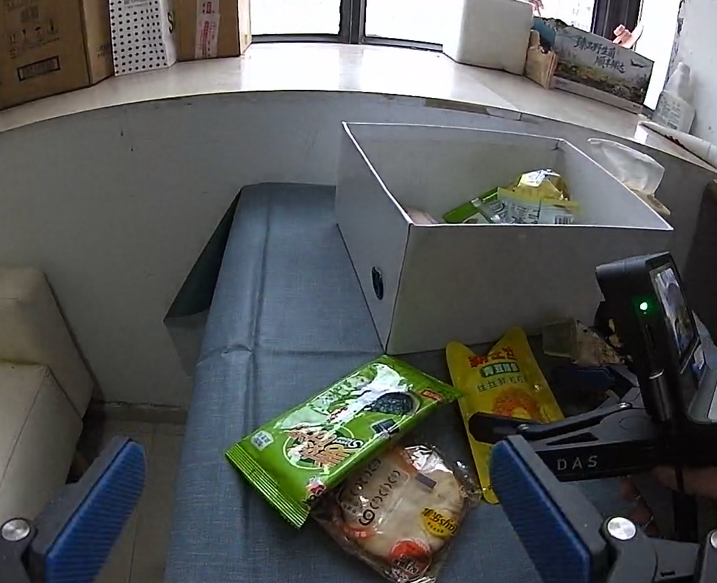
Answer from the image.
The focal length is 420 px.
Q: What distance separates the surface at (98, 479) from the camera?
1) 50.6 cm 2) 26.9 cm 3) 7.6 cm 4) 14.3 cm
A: 3
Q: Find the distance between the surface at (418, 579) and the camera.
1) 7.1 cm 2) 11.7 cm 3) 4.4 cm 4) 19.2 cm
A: 4
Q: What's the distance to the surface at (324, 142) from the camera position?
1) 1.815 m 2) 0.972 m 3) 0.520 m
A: 3
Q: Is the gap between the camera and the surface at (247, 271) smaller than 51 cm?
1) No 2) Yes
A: 2
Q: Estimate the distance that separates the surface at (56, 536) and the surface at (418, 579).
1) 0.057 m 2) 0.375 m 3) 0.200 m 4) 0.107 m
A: 3
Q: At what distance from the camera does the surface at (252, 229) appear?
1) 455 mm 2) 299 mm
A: 1
